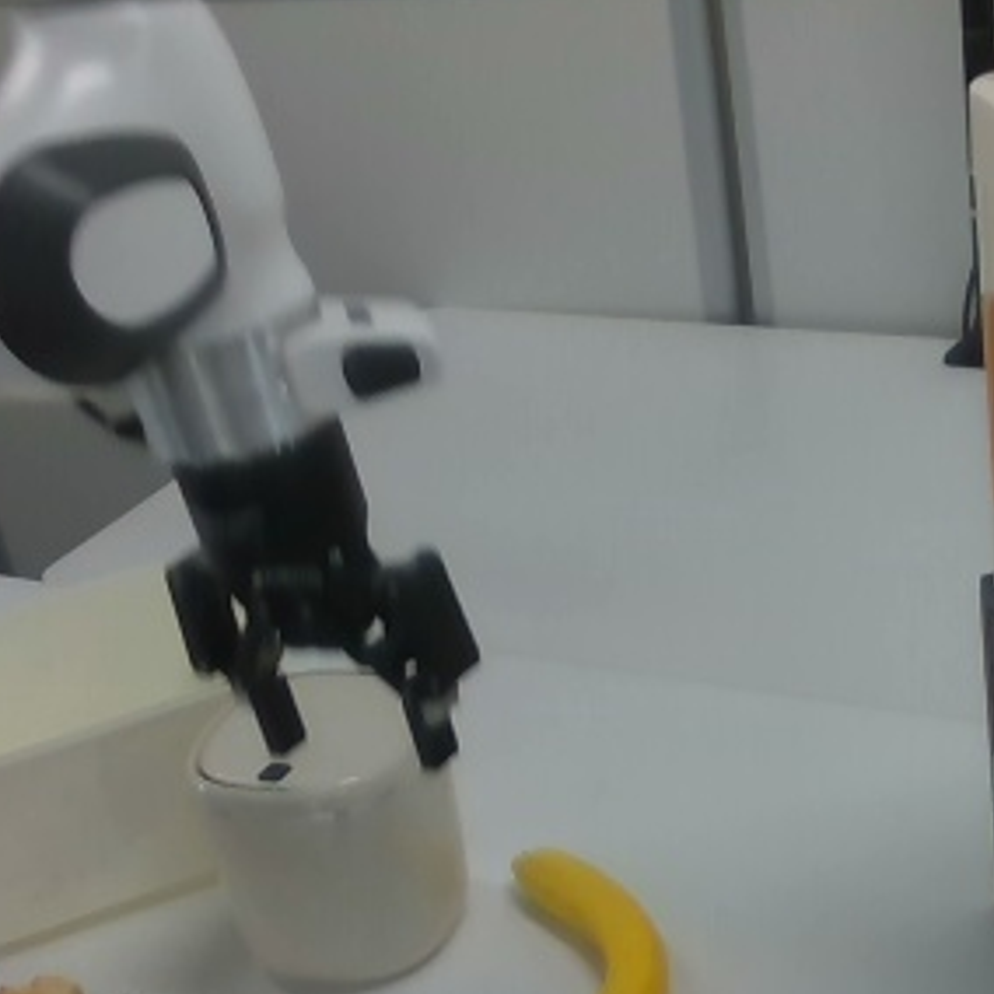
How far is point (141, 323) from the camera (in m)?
0.778
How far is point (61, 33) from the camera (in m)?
0.788
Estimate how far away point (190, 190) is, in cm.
79.5
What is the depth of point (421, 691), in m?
0.936
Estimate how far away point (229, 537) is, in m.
0.900
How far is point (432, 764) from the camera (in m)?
0.957
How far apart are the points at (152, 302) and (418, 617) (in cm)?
18.4
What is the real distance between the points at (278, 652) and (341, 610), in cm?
7.7
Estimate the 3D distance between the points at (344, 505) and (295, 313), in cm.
8.6
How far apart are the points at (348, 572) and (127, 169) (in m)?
0.204
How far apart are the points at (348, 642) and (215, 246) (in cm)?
18.9
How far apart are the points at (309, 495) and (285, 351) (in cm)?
6.4
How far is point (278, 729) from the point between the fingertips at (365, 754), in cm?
4.6
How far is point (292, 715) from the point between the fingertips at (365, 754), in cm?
4.7
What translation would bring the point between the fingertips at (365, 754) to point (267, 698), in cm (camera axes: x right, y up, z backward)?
-4.7, 2.6, -0.4
